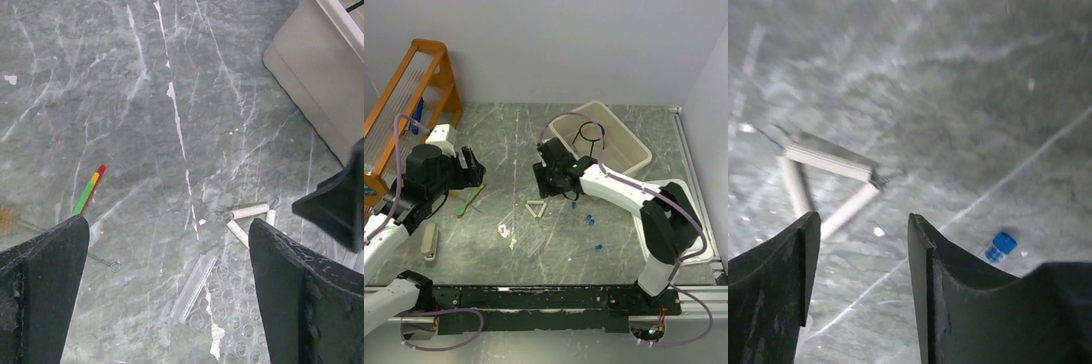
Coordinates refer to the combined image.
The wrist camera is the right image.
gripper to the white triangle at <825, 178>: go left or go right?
left
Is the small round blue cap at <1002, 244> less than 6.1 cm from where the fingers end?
No.
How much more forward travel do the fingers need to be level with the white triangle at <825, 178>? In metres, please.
0.061
